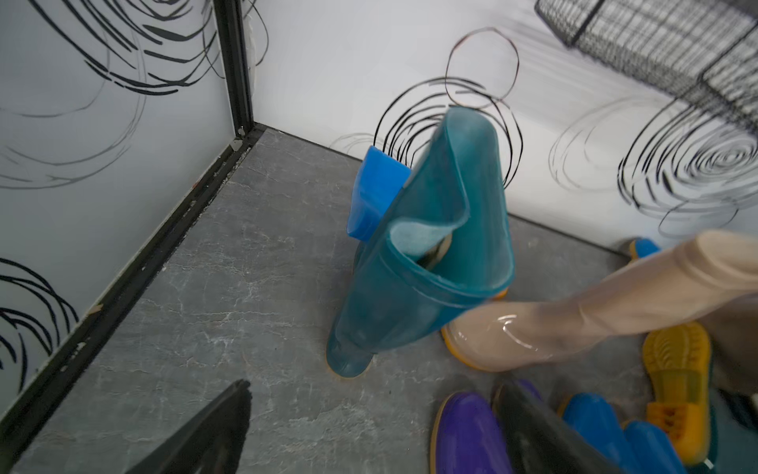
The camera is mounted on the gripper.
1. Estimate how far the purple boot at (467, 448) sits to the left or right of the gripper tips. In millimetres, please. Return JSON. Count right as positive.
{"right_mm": 97}
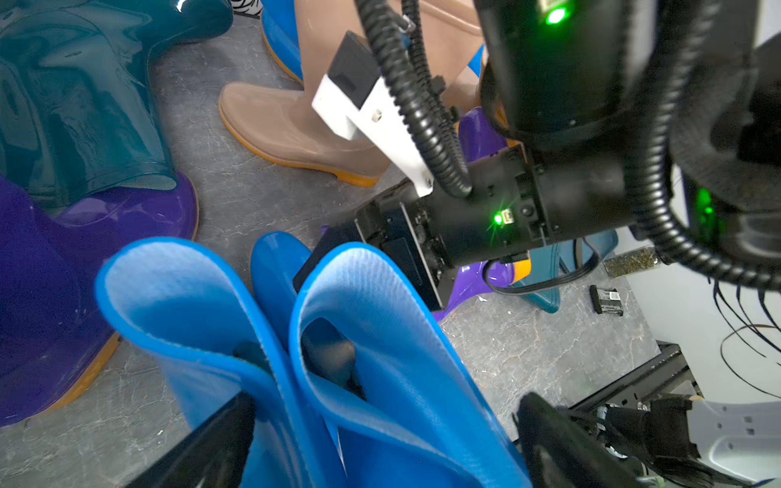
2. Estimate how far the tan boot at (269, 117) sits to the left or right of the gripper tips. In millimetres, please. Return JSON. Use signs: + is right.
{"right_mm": -155}
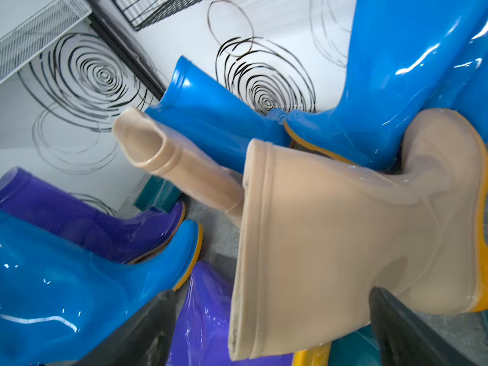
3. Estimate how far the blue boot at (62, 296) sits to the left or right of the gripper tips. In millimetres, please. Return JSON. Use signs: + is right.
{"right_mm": -271}
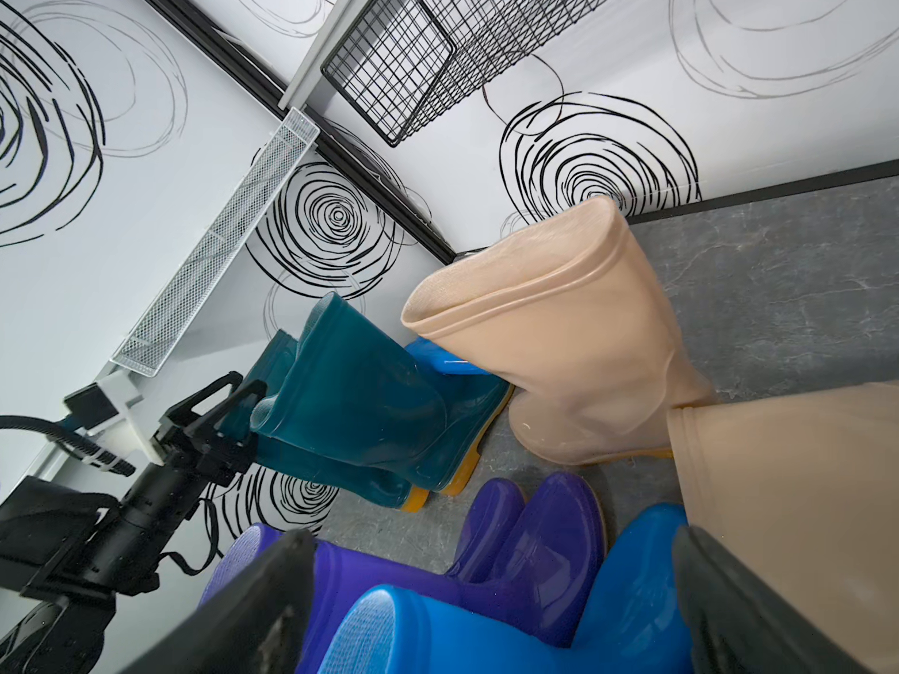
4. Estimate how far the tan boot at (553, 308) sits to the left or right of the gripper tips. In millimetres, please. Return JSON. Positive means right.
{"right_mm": 33}
